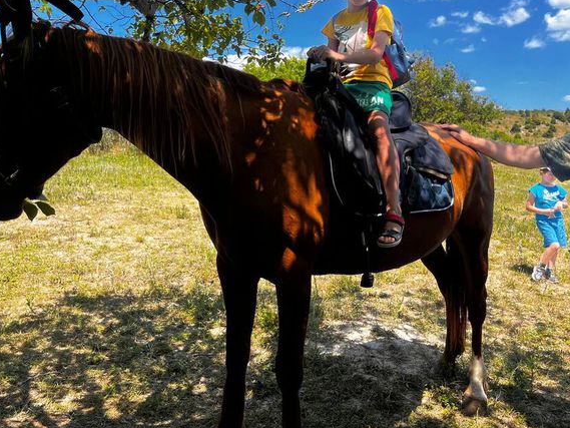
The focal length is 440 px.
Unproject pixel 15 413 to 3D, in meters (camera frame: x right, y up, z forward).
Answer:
(-1.92, -1.42, 3.24)

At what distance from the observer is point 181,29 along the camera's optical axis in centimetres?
410

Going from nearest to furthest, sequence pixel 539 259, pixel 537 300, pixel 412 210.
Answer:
pixel 412 210, pixel 537 300, pixel 539 259

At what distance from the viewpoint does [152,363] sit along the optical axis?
13.0 feet

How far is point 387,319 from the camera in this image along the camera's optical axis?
4864 mm

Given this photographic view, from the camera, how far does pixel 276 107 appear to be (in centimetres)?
236

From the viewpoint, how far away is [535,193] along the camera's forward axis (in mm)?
6570

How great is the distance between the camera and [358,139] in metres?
2.43

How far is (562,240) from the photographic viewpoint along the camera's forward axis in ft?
21.0

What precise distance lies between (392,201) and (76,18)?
1.86 m

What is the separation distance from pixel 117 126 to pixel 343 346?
3053mm

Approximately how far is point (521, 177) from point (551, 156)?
20376mm

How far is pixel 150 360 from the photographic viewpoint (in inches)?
158

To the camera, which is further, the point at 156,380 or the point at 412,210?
the point at 156,380

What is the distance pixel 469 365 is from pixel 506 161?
6.63 feet

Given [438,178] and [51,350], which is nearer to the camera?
[438,178]

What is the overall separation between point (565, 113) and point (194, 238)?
83.5 metres

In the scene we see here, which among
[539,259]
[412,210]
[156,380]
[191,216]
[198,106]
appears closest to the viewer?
[198,106]

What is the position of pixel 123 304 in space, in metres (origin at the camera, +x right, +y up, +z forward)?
(-1.88, -1.05, 5.23)

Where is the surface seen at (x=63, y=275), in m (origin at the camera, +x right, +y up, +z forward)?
(-3.00, -0.82, 6.07)

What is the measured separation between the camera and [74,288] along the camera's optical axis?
5.65 m

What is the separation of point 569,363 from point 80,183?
459 inches

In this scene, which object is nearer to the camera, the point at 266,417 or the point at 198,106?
the point at 198,106
